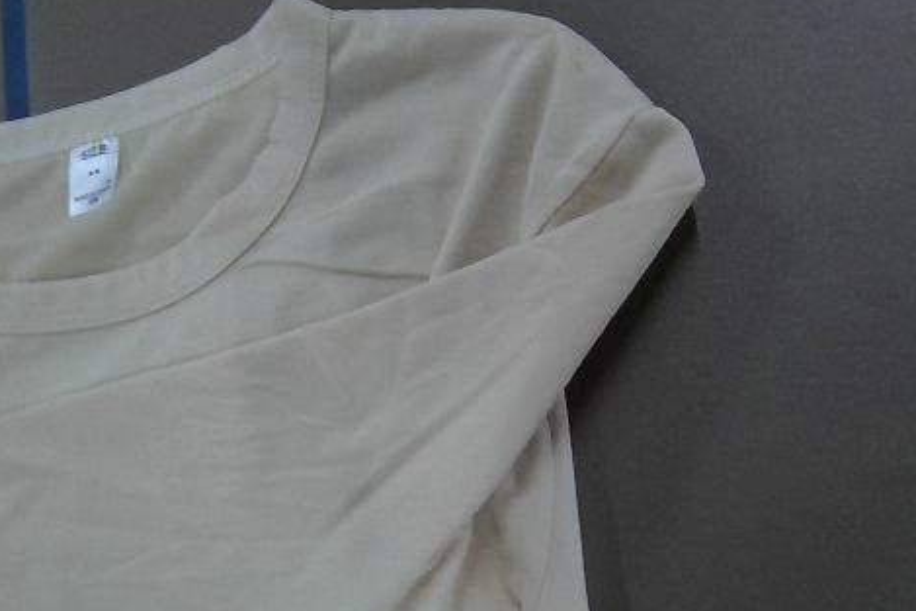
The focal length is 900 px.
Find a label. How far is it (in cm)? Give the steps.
Position in the image: (92, 161)
Endpoints: (93, 141), (93, 207)
Size in the image = 207 - 141 = 66 px
Actual size: about 2.4 cm
Distance from the camera = focal length * actual size / size in the image = 900 * 2.4 / 66 = 32.7 cm
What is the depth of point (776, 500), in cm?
24.7
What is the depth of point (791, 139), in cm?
25.2
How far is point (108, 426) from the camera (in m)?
0.301
